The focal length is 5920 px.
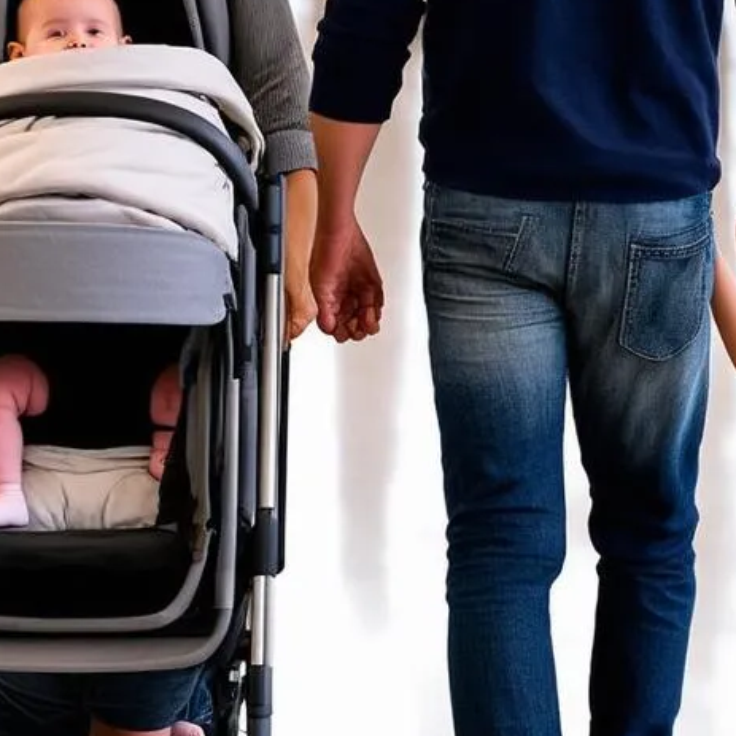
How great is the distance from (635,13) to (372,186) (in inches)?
508

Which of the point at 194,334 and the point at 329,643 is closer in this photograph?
the point at 194,334

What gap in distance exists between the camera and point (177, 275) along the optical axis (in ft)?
19.9

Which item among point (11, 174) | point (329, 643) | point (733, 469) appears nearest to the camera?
point (11, 174)

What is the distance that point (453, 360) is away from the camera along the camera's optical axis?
6.82m

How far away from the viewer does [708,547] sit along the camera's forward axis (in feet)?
36.9

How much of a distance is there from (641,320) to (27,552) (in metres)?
0.93

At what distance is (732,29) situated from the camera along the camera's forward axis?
28.8 m

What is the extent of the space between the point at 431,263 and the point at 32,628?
873mm

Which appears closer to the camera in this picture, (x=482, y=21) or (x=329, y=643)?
(x=482, y=21)

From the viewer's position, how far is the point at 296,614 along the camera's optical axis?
34.0 ft

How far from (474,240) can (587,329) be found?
0.18m

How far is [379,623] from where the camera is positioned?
33.5 ft

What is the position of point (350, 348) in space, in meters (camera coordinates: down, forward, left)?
(-0.05, 15.16, 0.04)

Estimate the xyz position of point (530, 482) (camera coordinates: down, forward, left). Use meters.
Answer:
(0.13, 6.85, -0.19)

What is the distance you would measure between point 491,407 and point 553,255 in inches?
7.7

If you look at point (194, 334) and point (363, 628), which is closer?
point (194, 334)

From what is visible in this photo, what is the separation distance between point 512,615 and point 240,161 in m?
0.82

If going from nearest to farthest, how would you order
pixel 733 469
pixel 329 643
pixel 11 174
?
pixel 11 174
pixel 329 643
pixel 733 469

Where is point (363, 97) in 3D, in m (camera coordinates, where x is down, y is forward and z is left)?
(-0.31, 6.82, 0.01)

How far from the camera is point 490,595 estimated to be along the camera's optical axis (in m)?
6.88

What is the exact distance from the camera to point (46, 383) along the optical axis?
6.53 m

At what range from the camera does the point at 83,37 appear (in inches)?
260
